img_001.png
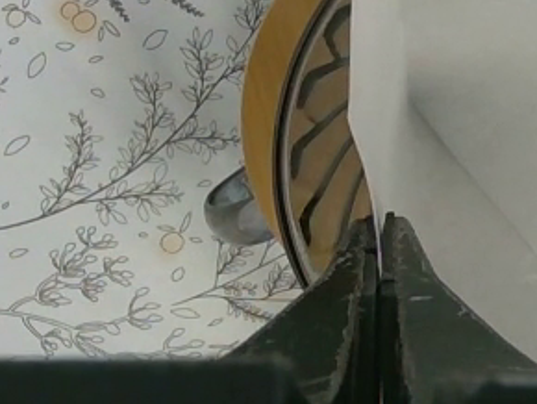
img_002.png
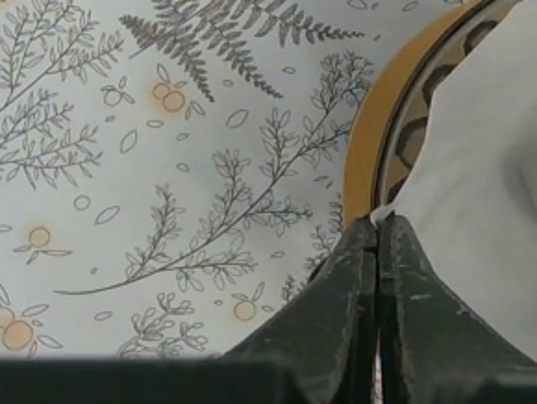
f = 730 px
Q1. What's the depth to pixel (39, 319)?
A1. I'd say 324 mm.

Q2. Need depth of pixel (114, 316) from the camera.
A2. The depth is 323 mm.

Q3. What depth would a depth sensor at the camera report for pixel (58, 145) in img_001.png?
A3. The depth is 297 mm.

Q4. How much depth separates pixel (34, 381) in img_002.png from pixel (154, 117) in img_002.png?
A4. 271 mm, approximately.

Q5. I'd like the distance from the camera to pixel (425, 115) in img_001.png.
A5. 158 mm.

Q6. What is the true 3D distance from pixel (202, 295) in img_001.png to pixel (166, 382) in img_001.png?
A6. Somewhere around 280 mm.

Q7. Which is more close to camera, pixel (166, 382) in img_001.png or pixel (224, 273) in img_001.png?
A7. pixel (166, 382) in img_001.png

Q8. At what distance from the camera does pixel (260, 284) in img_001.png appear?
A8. The depth is 314 mm.

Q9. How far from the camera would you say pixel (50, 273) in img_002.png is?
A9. It's 321 mm away.

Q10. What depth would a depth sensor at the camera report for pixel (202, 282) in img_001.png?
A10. It's roughly 313 mm from the lens.

